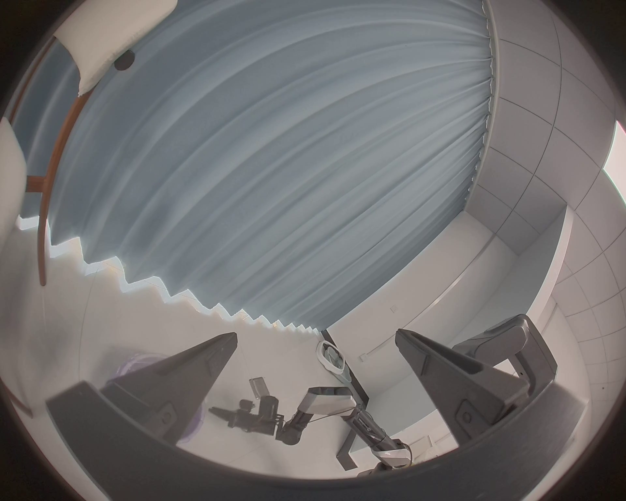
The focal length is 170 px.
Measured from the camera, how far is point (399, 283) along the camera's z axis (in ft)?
6.442

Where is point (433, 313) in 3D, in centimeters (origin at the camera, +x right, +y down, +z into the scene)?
(144.0, 75.1, 167.4)

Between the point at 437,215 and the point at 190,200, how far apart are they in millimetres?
1993

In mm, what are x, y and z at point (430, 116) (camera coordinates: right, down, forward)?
(652, -741, 655)

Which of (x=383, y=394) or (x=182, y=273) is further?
(x=383, y=394)

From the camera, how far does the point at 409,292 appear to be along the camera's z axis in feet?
6.167

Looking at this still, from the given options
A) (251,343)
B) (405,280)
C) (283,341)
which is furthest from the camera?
(405,280)

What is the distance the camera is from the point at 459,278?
1.677 m

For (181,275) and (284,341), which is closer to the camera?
(181,275)

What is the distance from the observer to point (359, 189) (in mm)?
787

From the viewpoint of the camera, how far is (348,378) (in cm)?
157.5

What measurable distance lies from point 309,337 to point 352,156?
1.806 meters

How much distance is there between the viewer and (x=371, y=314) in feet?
6.425

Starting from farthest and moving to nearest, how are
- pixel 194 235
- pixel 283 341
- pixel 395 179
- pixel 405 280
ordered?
pixel 405 280, pixel 283 341, pixel 395 179, pixel 194 235

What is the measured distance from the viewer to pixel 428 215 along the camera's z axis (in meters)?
1.363

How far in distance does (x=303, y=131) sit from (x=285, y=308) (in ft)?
3.751

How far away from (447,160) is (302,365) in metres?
2.015

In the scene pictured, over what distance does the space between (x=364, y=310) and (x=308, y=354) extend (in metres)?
0.902

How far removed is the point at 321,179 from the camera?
687 mm

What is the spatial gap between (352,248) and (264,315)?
811 mm

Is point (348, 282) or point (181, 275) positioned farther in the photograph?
point (348, 282)

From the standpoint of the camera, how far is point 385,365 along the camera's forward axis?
165.7cm

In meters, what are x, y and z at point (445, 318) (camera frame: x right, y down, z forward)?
(1.576, 0.801, 1.596)
